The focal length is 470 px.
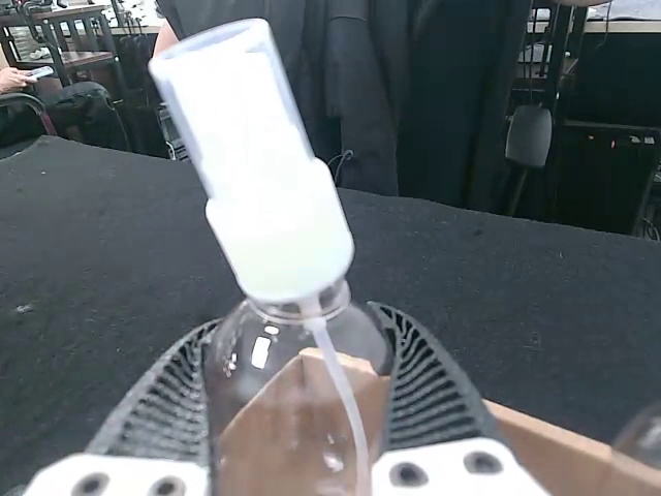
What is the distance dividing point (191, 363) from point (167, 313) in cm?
17.2

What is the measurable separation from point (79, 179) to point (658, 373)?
446mm

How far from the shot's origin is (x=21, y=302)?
0.933 ft

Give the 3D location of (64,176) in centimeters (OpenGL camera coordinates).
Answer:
(-24.1, 6.2, -43.7)

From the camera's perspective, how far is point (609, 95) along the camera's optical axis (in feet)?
3.816

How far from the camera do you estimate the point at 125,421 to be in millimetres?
87

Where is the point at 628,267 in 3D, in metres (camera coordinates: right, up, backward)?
(0.172, -0.014, -0.266)

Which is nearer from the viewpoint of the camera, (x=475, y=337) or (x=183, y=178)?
(x=475, y=337)

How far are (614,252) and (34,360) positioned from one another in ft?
1.070

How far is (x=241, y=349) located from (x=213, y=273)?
19.3cm

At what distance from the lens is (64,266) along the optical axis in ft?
1.027

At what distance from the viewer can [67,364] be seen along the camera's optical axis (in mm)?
239

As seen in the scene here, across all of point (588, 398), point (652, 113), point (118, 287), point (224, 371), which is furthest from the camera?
point (652, 113)

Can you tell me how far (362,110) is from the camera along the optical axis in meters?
0.547

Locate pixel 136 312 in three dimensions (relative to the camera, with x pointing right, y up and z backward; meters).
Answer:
(-0.106, -0.040, -0.267)

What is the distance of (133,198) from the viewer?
15.16 inches

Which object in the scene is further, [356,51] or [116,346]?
[356,51]

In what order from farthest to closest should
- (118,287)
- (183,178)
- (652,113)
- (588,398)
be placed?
(652,113) → (183,178) → (118,287) → (588,398)

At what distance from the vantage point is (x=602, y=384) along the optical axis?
205 mm

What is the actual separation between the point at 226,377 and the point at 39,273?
264 mm

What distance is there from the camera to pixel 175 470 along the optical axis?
3.02 inches

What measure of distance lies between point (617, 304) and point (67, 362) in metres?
0.284

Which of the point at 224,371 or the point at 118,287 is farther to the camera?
the point at 118,287
